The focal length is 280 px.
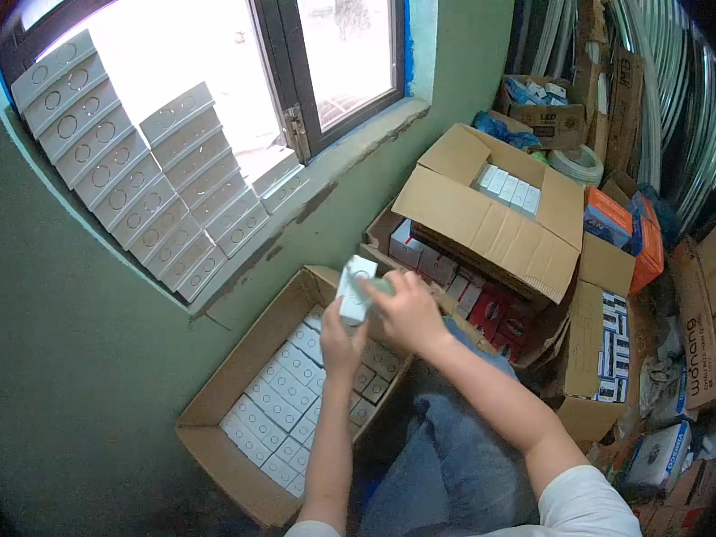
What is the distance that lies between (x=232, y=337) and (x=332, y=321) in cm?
24.0

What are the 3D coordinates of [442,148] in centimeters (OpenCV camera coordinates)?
(23.7, -33.9, 69.7)

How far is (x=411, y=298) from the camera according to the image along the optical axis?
0.400 m

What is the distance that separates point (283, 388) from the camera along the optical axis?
63.6cm

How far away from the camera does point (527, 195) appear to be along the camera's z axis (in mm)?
727

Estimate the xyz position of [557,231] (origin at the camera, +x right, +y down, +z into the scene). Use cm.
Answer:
(48.9, -9.5, 54.2)

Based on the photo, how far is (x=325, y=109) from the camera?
104.2 centimetres

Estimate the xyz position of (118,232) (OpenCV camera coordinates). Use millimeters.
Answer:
(-297, -48, 243)

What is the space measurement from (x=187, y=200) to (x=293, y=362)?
48.7cm

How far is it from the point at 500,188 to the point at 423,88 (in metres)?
0.387

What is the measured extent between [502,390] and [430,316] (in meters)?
0.150

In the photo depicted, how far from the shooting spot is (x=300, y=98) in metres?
0.443

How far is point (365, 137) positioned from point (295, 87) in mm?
230

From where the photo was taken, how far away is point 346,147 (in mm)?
583

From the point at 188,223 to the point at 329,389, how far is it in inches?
13.19

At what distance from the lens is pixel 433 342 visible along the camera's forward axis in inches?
14.25

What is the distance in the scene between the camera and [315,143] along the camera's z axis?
56.0cm

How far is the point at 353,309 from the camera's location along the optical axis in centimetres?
42.7
